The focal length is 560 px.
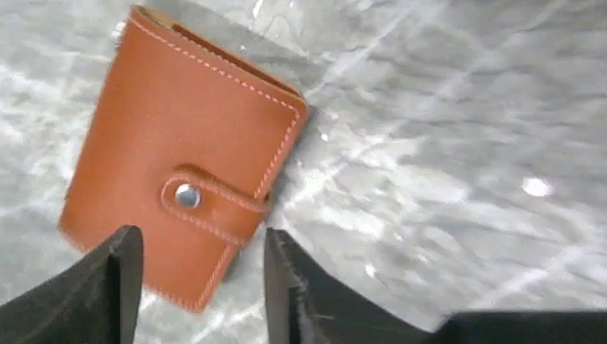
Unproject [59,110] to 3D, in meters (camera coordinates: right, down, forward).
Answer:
(-0.107, -0.027, 0.234)

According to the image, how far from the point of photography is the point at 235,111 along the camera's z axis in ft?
0.66

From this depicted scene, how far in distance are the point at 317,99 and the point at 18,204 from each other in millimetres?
156

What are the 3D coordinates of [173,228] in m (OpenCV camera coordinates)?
(-0.053, 0.023, 0.222)

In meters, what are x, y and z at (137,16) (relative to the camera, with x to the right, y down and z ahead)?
(-0.061, -0.057, 0.197)

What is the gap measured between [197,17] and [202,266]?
0.10m

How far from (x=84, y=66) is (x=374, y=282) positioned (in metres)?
0.15

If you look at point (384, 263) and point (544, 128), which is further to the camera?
point (384, 263)

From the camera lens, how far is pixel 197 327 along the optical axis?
0.857 ft

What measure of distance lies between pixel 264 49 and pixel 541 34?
92 millimetres

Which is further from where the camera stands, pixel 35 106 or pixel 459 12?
pixel 35 106

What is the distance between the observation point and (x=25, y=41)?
0.23 meters

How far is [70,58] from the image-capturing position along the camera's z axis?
0.23 m

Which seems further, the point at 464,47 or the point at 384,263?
the point at 384,263

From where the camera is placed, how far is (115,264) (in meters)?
0.11

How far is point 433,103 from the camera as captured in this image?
20.6 cm

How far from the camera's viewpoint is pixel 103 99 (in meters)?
0.21

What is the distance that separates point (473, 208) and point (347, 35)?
0.08 metres

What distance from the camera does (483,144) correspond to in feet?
0.68

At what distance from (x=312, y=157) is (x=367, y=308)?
0.13 metres

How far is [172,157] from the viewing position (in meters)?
0.21
